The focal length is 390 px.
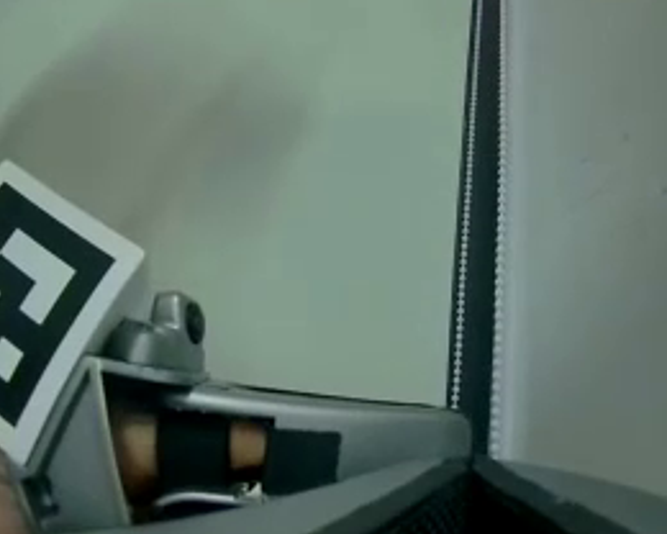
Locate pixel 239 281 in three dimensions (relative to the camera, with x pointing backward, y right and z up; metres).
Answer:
(-0.275, -0.064, -0.009)

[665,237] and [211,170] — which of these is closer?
[665,237]

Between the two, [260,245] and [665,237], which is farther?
[260,245]

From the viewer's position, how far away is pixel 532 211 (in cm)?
20.8

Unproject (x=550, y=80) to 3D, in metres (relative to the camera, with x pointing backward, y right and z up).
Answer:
(-0.189, 0.119, 0.112)

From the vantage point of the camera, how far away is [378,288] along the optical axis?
26.3 centimetres

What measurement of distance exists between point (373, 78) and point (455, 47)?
0.082 m

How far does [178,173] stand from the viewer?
0.301 meters

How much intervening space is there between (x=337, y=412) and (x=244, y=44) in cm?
32.4

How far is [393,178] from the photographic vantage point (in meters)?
0.281

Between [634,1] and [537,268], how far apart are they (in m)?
0.139

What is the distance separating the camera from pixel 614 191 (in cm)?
10.7

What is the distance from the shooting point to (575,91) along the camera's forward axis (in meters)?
0.148

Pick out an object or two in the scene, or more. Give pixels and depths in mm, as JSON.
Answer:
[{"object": "blind", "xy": [296, 88], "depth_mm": 310}]

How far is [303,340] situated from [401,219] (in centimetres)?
10.6

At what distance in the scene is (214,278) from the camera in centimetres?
27.8

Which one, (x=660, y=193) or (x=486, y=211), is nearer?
(x=660, y=193)

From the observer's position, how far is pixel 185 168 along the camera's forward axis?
0.989 ft
